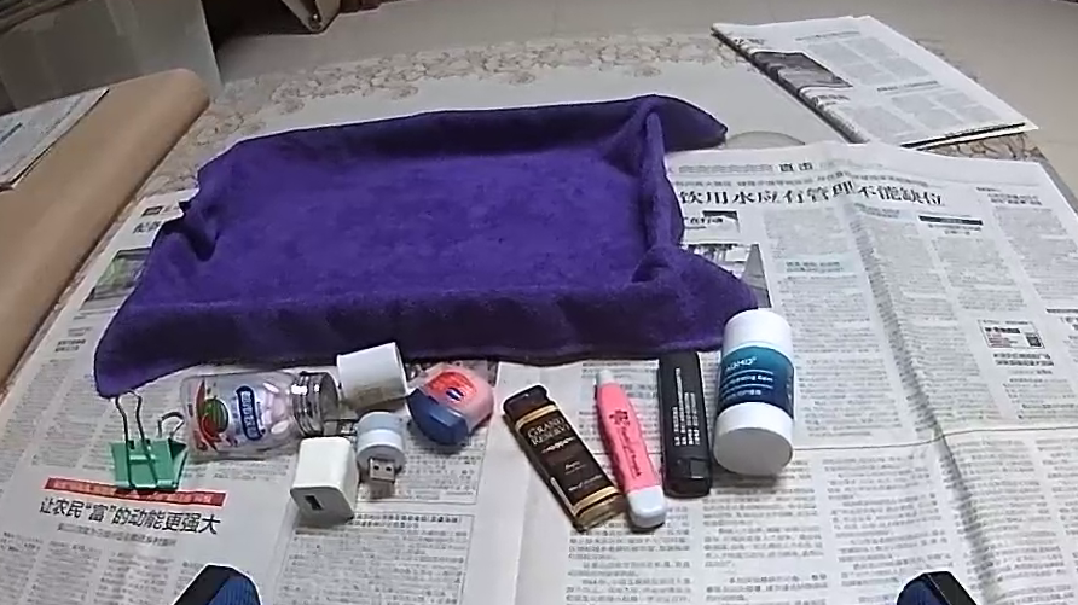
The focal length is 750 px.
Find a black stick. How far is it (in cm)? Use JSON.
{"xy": [682, 420], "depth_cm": 34.4}
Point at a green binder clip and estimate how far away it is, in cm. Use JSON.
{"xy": [148, 457], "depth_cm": 34.7}
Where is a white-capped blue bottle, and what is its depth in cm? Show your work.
Location: (758, 390)
Endpoints: (717, 393), (794, 396)
Size in the image = sqrt((794 - 717)^2 + (396 - 393)^2) = 77 px
Actual size: about 3.5 cm
Depth = focal length * actual size / size in the image = 750 * 3.5 / 77 = 34.1 cm
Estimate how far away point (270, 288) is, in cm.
45.5
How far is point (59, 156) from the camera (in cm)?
57.1
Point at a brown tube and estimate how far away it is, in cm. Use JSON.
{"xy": [564, 457], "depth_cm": 33.7}
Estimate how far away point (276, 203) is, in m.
0.525
